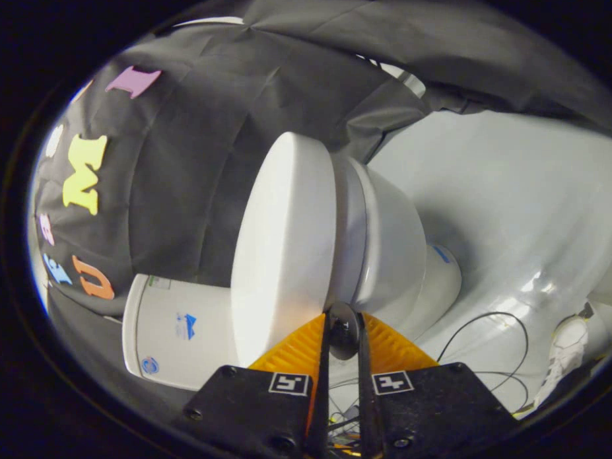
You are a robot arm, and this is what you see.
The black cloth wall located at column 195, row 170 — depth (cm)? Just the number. 78.1
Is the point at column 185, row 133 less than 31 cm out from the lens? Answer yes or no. no
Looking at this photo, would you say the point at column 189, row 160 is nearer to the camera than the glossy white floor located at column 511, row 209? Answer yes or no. no
